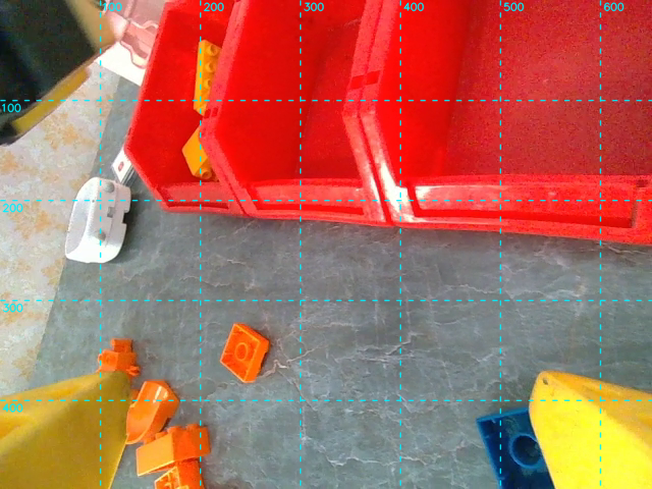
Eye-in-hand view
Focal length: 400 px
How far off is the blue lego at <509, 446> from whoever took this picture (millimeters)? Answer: 172 mm
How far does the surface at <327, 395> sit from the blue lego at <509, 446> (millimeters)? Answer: 113 mm
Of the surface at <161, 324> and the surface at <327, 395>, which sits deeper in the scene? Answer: The surface at <161, 324>
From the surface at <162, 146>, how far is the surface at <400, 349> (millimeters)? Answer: 269 mm
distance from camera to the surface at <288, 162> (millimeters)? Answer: 305 mm
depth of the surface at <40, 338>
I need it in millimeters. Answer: 597 mm
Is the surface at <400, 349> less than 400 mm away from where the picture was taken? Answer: Yep
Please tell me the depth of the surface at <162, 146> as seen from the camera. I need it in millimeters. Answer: 351 mm
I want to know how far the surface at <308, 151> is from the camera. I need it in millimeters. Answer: 307 mm
